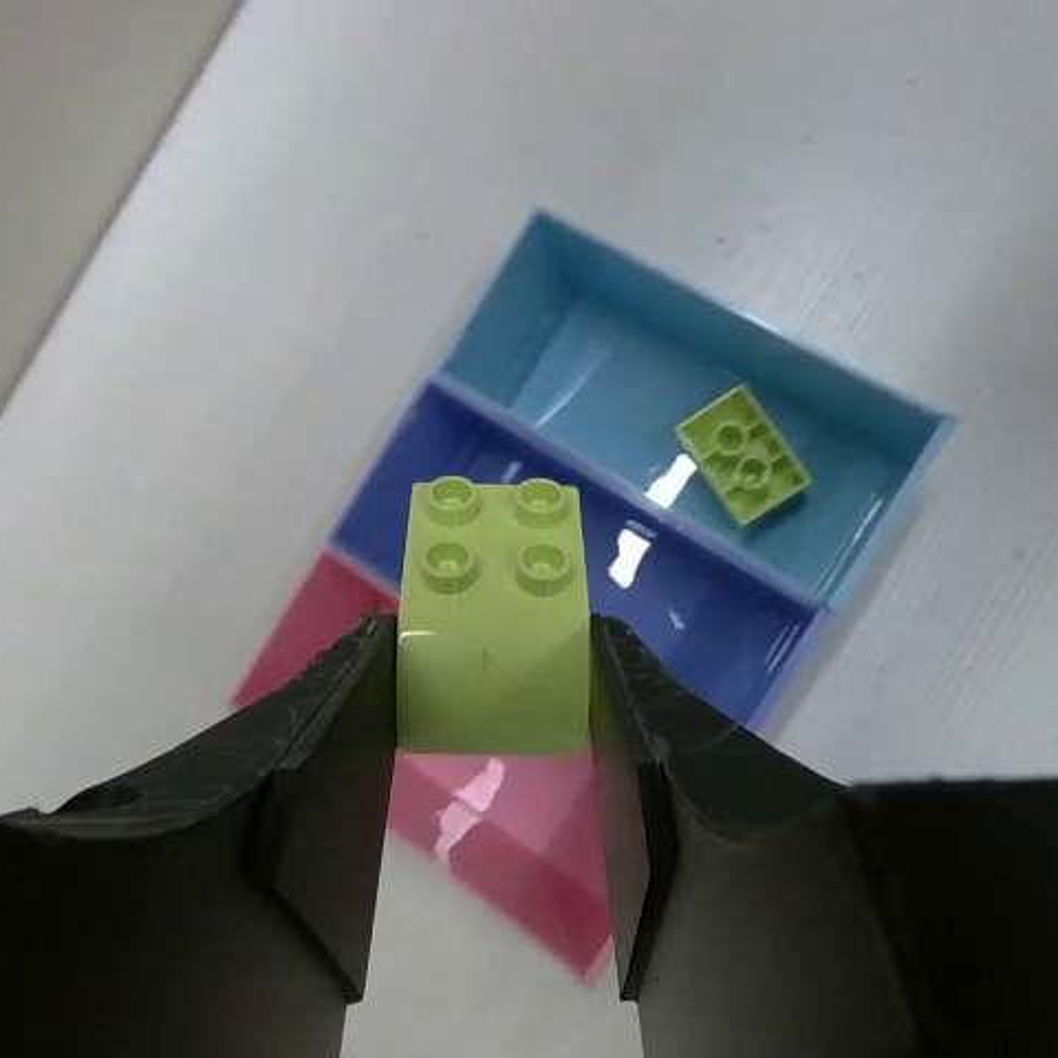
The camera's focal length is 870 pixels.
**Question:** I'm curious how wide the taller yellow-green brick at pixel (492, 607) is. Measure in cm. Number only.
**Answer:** 3.1

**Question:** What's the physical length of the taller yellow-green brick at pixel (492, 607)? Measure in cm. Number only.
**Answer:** 5.0

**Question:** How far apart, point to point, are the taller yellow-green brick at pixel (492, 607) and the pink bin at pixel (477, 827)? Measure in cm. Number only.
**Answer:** 23.6

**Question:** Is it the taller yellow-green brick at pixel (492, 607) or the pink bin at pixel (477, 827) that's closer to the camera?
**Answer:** taller yellow-green brick

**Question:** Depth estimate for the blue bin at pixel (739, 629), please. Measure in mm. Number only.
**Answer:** 350

